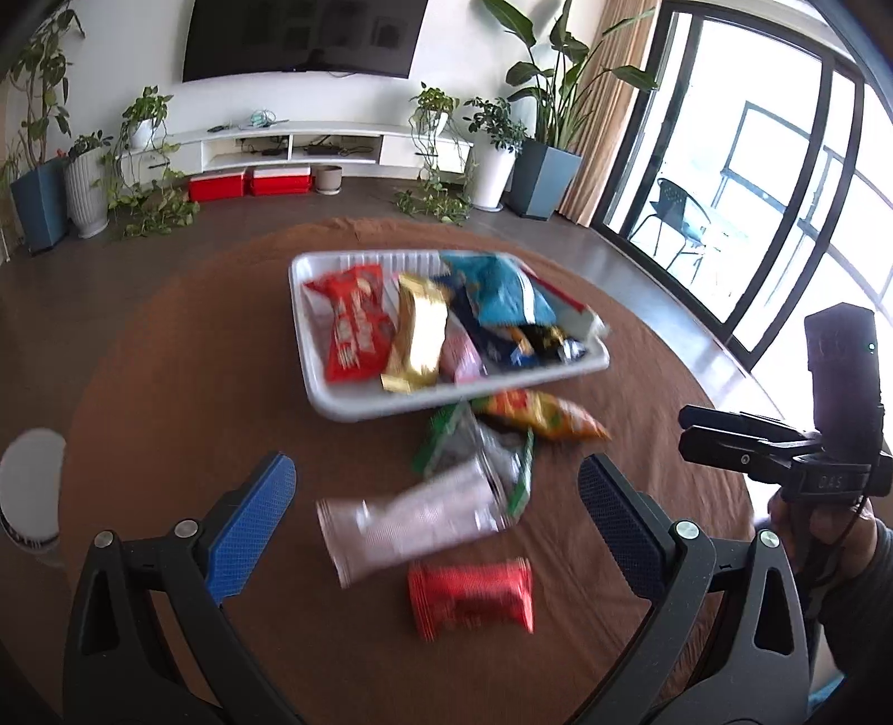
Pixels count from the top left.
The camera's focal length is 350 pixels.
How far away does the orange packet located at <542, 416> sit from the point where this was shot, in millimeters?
Maybe 252 mm.

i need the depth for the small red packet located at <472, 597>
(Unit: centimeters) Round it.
I'd say 15 cm.

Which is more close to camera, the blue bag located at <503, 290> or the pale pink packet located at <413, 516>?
The pale pink packet sits closer.

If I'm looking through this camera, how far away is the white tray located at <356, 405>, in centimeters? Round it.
That's 22 cm.

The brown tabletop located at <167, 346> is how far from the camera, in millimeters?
Its depth is about 240 mm.

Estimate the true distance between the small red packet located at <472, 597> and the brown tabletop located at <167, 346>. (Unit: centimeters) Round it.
31 cm

